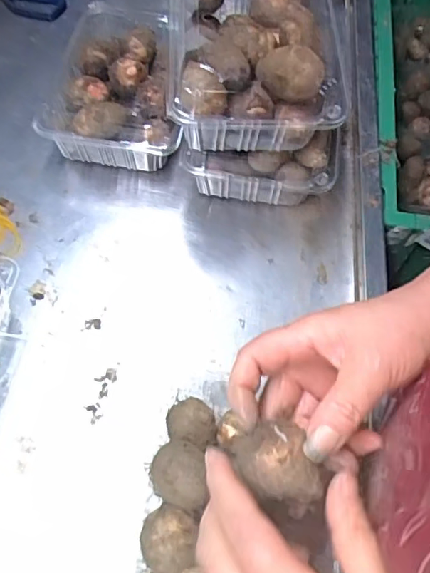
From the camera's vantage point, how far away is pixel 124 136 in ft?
1.449

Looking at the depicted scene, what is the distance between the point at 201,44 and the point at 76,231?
19.3 cm

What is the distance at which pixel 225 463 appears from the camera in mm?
260

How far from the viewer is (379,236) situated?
453 millimetres

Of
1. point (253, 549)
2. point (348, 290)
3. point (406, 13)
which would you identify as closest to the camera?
point (253, 549)

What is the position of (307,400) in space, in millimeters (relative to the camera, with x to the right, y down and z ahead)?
(53, 65, 310)

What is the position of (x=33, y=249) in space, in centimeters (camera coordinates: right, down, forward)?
(-16.0, -3.2, 45.2)

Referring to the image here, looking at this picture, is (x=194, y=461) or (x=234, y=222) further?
(x=234, y=222)

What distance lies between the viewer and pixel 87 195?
1.580 ft

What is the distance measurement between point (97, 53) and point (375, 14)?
344 millimetres

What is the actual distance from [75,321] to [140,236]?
95mm

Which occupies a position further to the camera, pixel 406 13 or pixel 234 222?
pixel 406 13

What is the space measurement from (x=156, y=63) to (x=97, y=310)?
0.825 ft

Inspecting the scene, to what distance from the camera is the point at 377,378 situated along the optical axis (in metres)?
0.272

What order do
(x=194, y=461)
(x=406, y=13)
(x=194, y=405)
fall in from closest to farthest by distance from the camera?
(x=194, y=461), (x=194, y=405), (x=406, y=13)

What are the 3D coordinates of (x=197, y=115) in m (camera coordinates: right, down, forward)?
(-0.013, -0.123, 0.370)

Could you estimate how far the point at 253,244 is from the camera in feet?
1.541

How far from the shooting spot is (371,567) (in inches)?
9.40

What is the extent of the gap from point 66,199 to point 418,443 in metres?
0.357

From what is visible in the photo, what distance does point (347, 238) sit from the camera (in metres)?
0.476

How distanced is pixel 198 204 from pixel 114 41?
18.9 cm

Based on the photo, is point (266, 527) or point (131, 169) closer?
point (266, 527)

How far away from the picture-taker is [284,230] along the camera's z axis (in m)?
0.476
